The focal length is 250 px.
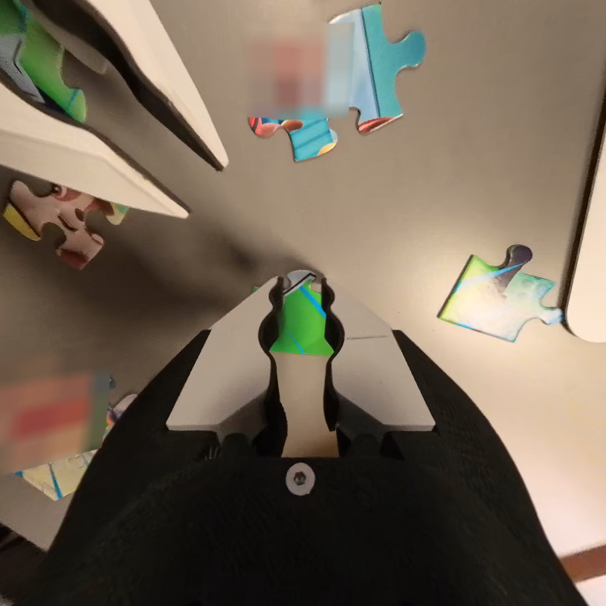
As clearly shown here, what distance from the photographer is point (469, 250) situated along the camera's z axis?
14.9 centimetres

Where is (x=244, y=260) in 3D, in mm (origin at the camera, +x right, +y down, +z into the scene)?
(-35, -25, 151)

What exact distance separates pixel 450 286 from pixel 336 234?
0.258ft

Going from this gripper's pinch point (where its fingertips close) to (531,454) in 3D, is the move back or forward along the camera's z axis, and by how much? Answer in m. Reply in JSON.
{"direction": "forward", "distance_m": 0.053}

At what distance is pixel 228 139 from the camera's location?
0.129 metres

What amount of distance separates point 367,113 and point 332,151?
0.076 feet

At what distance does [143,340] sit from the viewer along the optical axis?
16.8 cm

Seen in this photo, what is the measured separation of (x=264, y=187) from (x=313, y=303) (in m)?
0.072

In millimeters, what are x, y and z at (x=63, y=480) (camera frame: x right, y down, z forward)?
(-199, 148, 212)

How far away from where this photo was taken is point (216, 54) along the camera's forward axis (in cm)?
11.7

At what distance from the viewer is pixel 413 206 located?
5.54 inches

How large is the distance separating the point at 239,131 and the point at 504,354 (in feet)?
0.701

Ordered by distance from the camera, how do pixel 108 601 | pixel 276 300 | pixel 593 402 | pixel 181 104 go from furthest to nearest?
1. pixel 593 402
2. pixel 276 300
3. pixel 181 104
4. pixel 108 601

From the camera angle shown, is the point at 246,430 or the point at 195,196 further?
the point at 195,196

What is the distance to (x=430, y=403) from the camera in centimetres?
6.8

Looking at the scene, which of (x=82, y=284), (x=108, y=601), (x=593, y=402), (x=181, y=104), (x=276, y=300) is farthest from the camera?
(x=593, y=402)

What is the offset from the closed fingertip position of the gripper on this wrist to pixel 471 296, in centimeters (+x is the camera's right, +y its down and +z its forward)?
(10.6, 1.0, 0.6)

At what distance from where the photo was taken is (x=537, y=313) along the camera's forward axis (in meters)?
0.163

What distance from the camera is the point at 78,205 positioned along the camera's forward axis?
0.454 feet

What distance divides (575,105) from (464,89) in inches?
2.22

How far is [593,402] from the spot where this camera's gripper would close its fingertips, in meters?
0.236

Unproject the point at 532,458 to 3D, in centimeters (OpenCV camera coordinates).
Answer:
(18.8, 12.7, 20.8)

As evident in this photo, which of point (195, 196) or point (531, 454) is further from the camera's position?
point (531, 454)

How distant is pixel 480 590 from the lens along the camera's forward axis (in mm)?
38

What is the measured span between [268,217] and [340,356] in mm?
93

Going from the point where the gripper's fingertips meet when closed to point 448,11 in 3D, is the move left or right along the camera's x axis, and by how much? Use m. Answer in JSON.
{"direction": "right", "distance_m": 0.064}

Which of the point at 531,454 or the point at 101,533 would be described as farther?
the point at 531,454
